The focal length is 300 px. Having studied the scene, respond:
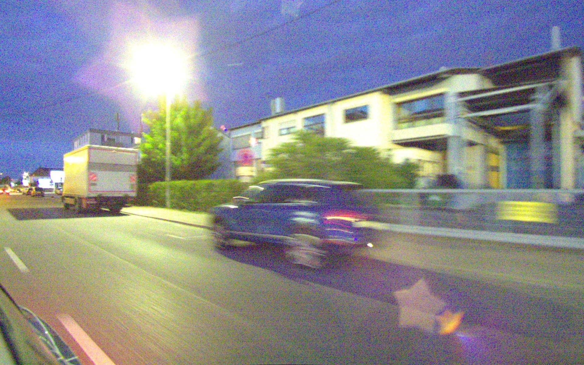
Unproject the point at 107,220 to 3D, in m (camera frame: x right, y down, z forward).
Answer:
(-8.30, 1.74, 14.02)

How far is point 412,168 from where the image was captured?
65.1 feet

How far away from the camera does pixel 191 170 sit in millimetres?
23866

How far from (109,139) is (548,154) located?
7508 cm

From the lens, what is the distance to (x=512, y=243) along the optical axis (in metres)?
7.70

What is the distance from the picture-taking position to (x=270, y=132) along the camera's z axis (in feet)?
102

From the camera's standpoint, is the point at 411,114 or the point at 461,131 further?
the point at 411,114

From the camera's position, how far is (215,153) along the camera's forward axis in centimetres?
2603

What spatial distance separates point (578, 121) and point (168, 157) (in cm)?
3178

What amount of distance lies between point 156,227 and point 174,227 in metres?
0.78

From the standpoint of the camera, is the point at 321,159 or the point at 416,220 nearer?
the point at 416,220

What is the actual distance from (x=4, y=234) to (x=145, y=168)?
18647mm

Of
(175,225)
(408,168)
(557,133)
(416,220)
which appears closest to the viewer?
(416,220)

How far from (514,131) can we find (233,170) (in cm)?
3013

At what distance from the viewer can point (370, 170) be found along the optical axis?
11.3 m

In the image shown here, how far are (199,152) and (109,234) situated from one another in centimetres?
1383

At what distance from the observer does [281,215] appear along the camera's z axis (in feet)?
20.5

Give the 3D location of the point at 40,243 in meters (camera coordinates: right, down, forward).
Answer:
(-6.36, 1.55, 7.83)

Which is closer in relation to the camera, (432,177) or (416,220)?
(416,220)

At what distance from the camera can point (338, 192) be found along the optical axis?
5680 millimetres

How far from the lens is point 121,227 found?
1117cm

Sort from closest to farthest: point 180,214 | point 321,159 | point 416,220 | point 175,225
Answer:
point 416,220 < point 321,159 < point 175,225 < point 180,214

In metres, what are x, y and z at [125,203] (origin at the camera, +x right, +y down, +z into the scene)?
(-10.18, 1.31, 19.05)
